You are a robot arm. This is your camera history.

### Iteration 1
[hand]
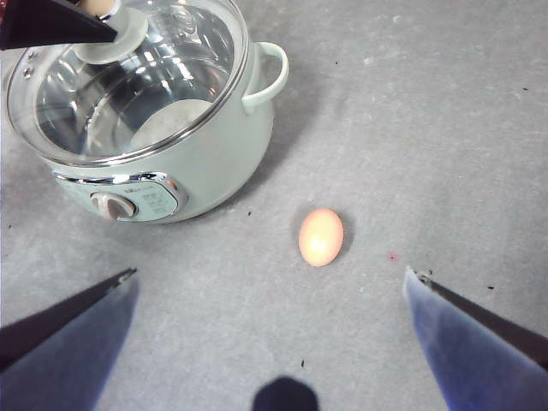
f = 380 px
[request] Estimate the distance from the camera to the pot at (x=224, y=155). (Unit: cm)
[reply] It's roughly 36 cm from the lens.
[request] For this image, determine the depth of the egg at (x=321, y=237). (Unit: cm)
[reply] Around 37 cm.
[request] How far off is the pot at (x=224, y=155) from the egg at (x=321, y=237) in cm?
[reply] Estimated: 12 cm.

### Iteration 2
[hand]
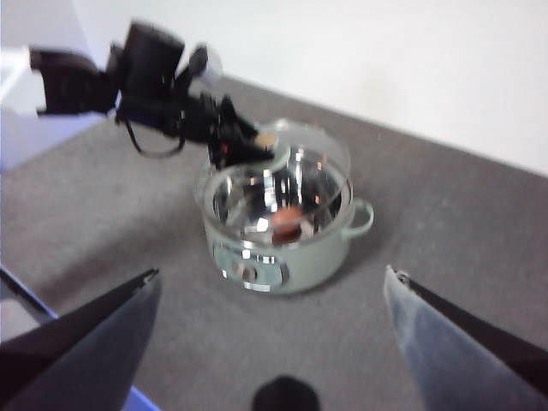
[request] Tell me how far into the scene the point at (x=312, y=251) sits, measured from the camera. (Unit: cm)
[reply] It's roughly 54 cm from the lens.
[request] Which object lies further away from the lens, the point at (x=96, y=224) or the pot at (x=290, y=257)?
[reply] Looks like the point at (x=96, y=224).
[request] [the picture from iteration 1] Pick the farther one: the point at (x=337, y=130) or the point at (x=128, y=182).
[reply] The point at (x=337, y=130) is more distant.
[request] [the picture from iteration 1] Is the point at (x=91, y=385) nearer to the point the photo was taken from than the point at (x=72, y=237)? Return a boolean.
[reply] True
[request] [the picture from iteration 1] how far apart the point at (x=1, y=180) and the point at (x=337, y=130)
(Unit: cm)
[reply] Looks like 44 cm.
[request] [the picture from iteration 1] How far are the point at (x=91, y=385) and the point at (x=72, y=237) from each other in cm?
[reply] About 40 cm, straight-line.
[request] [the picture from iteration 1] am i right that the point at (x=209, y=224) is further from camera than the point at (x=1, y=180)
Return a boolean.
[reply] False
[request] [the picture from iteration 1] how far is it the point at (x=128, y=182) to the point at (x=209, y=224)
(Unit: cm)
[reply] Somewhere around 12 cm.
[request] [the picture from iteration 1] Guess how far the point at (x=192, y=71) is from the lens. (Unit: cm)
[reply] About 45 cm from the camera.
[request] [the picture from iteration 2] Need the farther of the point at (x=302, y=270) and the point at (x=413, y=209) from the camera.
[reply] I think the point at (x=413, y=209).
